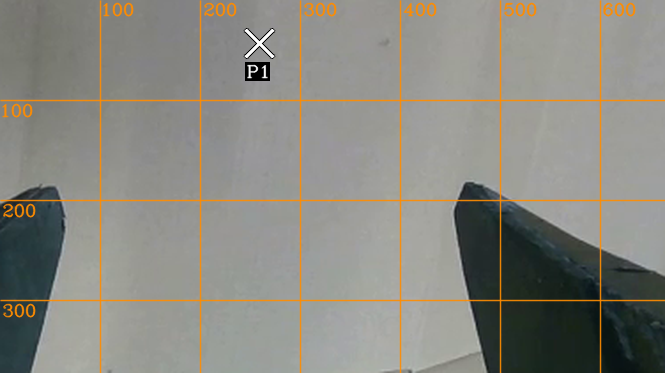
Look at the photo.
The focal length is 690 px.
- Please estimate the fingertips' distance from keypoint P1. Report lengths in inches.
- Looks like 4.5 inches.
